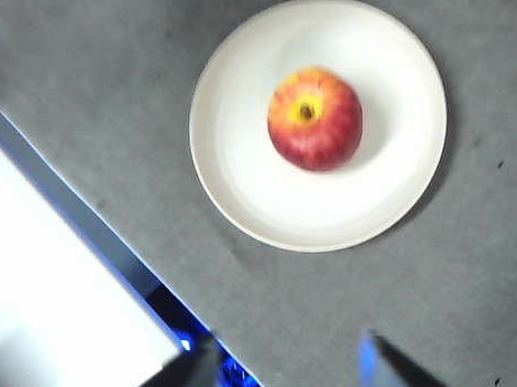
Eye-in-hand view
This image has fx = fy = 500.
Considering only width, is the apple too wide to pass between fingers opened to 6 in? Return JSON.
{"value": false}
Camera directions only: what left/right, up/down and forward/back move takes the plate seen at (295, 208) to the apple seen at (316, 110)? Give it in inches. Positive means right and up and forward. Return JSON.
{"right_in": 0.6, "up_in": 2.6, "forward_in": -2.0}
